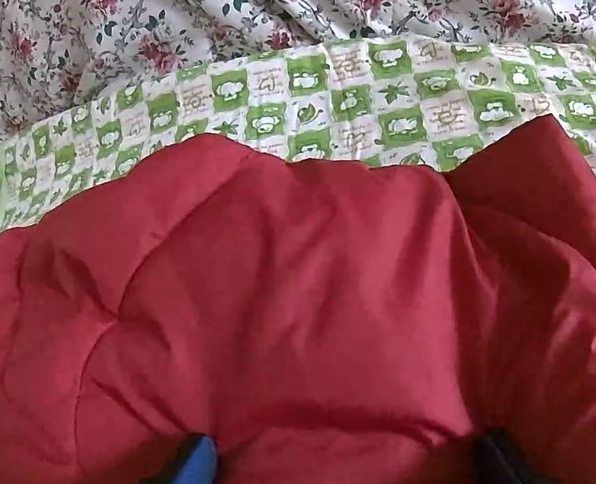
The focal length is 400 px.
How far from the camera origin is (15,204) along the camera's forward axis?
467 mm

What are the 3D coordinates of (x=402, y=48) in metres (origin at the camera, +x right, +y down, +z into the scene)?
(0.093, -0.191, 0.350)

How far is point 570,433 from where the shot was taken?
0.246ft

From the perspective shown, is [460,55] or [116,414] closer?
[116,414]

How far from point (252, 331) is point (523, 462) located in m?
0.080

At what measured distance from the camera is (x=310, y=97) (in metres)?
0.369

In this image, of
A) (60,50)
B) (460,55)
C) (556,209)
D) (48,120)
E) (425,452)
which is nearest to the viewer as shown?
(425,452)

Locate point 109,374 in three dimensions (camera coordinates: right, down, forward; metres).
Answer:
(-0.062, 0.039, 0.114)

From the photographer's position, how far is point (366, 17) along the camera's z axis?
14.29 inches

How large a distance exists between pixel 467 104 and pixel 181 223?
0.260 metres

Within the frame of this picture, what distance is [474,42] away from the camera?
36.3cm

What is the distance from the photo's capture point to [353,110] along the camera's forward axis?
13.53 inches

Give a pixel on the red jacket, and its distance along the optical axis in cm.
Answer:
(313, 300), 11.2 cm

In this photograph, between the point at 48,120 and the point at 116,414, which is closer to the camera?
the point at 116,414

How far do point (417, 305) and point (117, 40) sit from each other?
43.7cm

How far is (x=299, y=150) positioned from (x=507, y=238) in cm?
24.6

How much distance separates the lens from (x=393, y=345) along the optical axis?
0.333 feet

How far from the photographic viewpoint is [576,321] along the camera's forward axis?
0.285 feet
